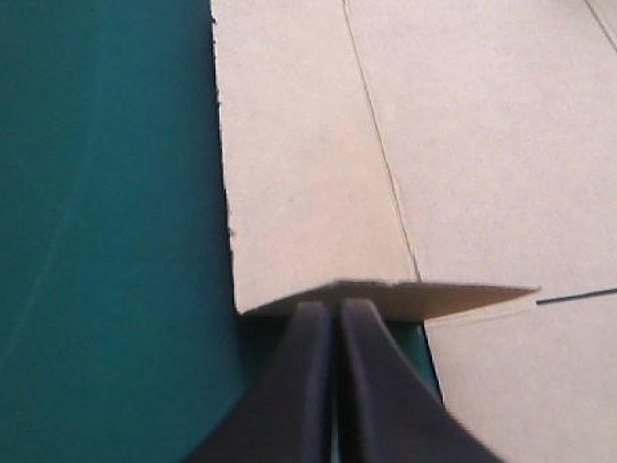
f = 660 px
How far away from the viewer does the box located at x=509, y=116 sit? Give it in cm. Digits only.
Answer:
40.2
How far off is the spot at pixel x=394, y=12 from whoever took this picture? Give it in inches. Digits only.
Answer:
17.9
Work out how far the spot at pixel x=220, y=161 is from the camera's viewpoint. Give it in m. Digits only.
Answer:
0.387
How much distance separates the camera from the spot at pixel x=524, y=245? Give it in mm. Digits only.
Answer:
353
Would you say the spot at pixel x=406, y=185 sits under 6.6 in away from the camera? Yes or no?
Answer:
No
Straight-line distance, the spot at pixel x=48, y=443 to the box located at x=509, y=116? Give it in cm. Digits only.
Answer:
30.6
